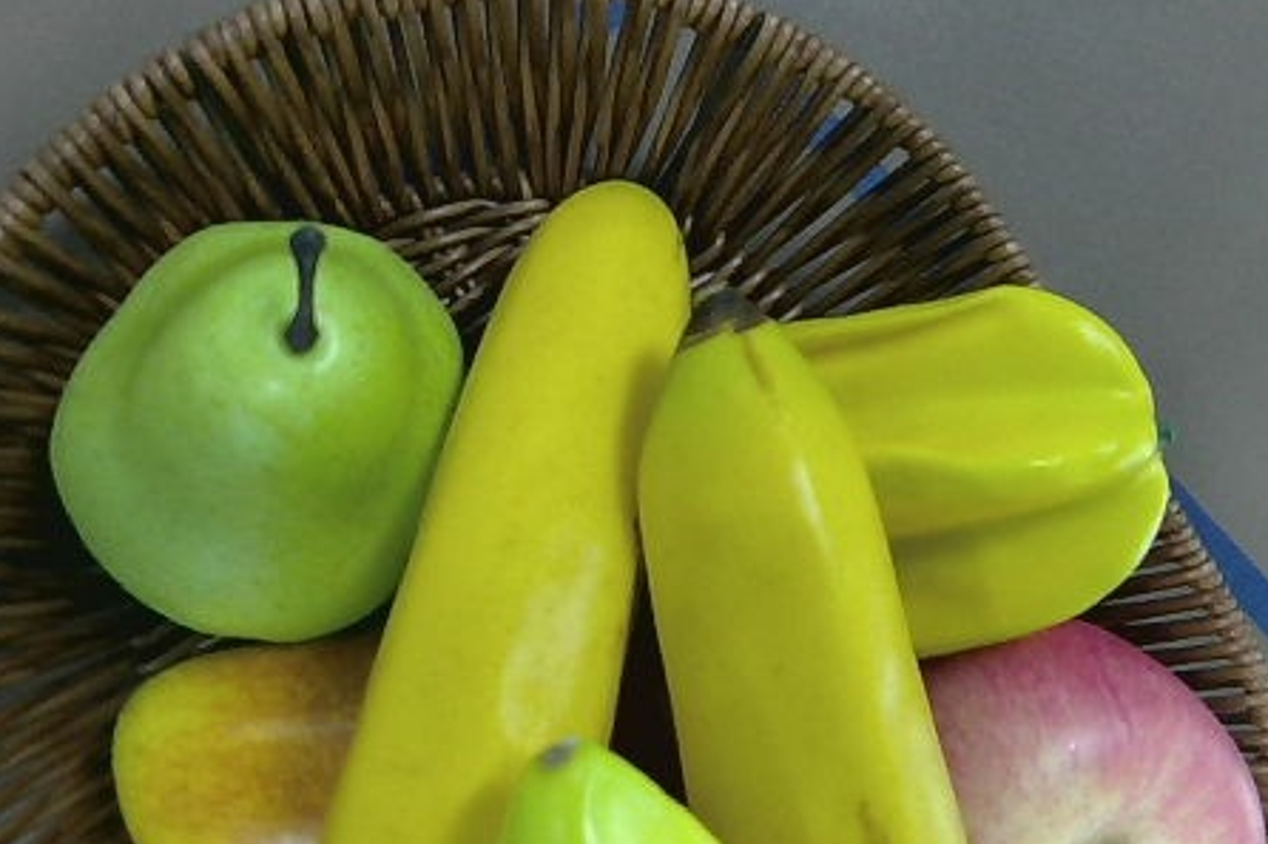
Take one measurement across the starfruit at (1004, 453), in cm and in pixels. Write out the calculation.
Actual size ≈ 5.9 cm
Opposite edges: (939, 303), (1076, 615)
Size in pixels = √((1076 − 939)² + (615 − 303)²) = 341 px
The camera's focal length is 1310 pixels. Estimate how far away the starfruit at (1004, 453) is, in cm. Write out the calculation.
Distance = focal length × actual size ÷ size in pixels = 1310 × 5.9 ÷ 341 = 22.7 cm
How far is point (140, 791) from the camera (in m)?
0.214
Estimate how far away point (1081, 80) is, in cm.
31.6
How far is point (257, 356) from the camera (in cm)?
19.9
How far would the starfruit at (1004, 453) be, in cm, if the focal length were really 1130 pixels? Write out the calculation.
Distance = focal length × actual size ÷ size in pixels = 1130 × 5.9 ÷ 341 = 19.6 cm
